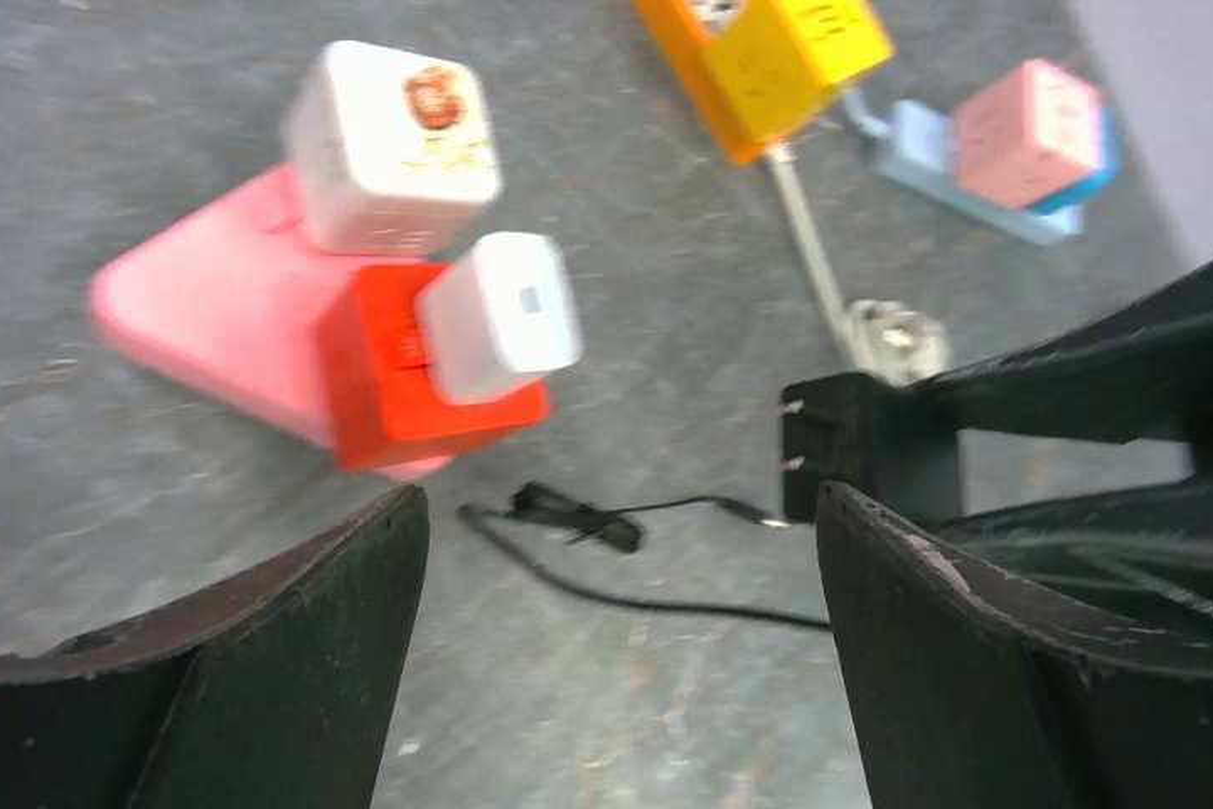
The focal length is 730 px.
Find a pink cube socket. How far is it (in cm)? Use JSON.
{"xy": [1025, 125], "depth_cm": 42.5}
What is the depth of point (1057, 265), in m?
0.551
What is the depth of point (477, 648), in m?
0.314
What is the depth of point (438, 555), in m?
0.315
